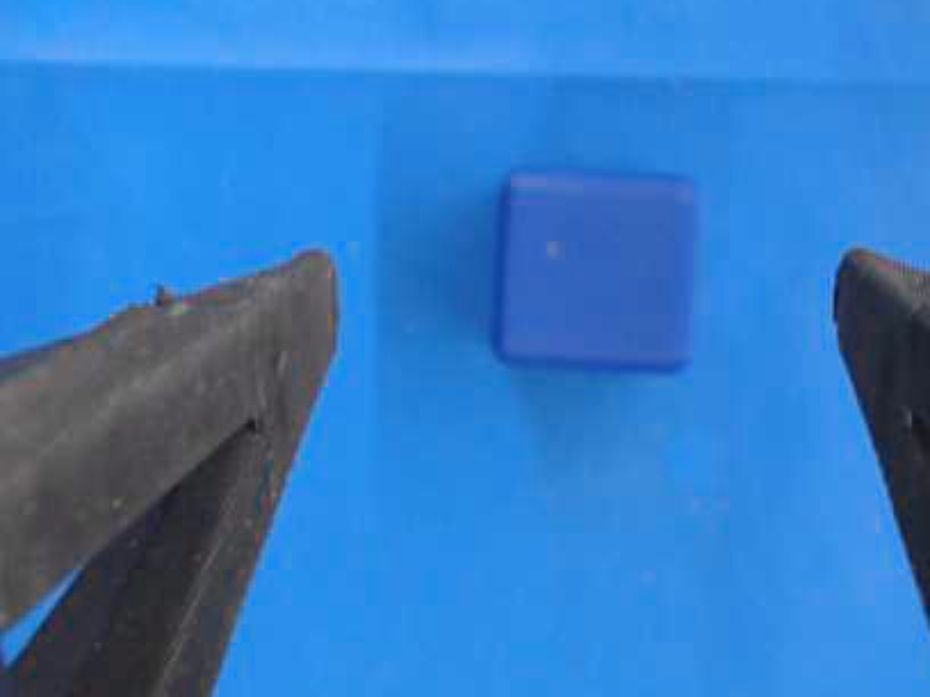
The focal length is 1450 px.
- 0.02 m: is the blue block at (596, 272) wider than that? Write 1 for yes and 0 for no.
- 1
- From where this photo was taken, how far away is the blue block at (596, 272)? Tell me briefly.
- That's 0.290 m.
